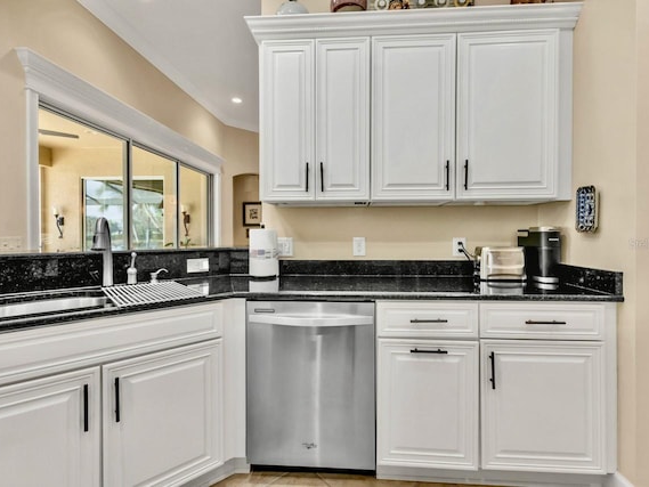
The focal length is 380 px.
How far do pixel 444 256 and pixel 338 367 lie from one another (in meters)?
1.02

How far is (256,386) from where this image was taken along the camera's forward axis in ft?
6.06

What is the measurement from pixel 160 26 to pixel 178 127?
838 mm

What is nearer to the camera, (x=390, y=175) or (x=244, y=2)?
(x=390, y=175)

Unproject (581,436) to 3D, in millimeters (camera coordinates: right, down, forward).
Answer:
(1154, 867, 1741)

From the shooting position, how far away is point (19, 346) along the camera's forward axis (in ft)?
3.98

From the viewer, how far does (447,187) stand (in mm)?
2094

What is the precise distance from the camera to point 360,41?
82.4 inches

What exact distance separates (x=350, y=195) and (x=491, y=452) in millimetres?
1419

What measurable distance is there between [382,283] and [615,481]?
134 cm

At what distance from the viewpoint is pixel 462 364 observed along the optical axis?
1.78 meters

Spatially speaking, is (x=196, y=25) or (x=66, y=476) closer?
(x=66, y=476)

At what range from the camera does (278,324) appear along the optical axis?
5.98 feet

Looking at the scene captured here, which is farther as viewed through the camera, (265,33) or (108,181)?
(108,181)

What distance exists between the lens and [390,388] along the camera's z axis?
5.93 ft

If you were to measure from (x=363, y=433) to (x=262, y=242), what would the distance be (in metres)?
1.13

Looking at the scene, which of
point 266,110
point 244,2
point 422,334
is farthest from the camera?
point 244,2

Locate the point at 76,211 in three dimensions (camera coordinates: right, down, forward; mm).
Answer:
(-1547, -200, 2363)

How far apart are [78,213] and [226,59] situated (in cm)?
178

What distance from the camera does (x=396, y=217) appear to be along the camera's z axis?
2.41m

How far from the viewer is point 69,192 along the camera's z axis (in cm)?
236

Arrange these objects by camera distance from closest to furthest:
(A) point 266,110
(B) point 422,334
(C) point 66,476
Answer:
(C) point 66,476
(B) point 422,334
(A) point 266,110

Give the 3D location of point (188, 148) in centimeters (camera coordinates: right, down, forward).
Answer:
(-122, -85, 342)
